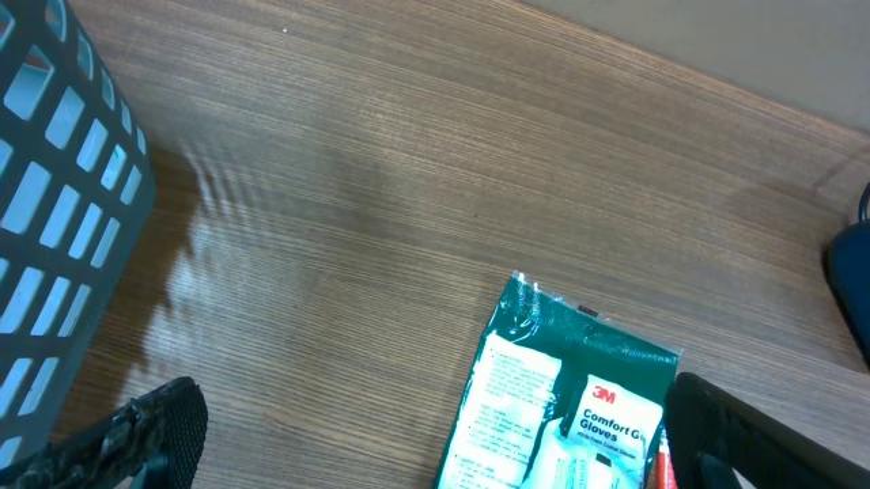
Operator: Do I correct left or right to get aligned with the green package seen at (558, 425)?
Robot: right
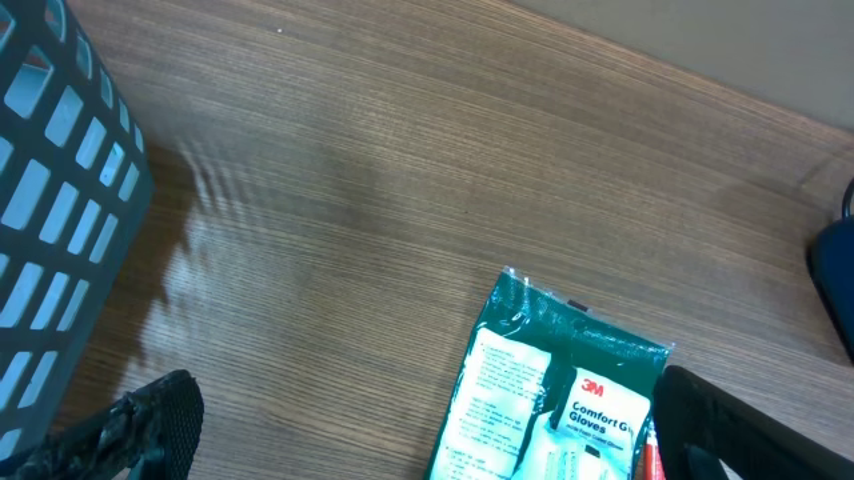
Operator: Do I correct left or right to get aligned with the green package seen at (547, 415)?
Robot: right
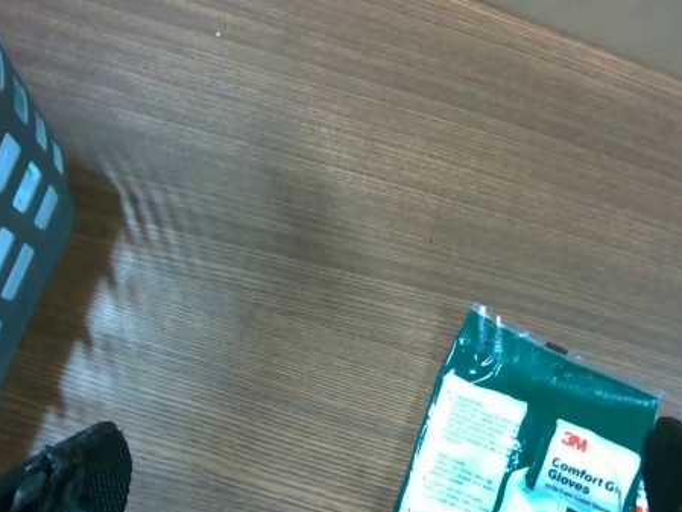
Operator: Do I correct left or right to get aligned with the green package?
Robot: right
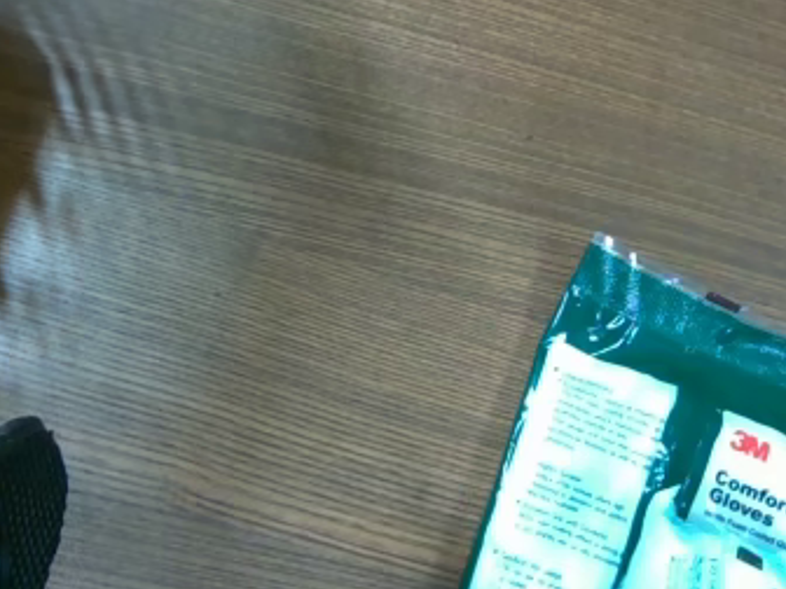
Operator: Do I correct left or right to get aligned with the green package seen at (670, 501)?
Robot: right
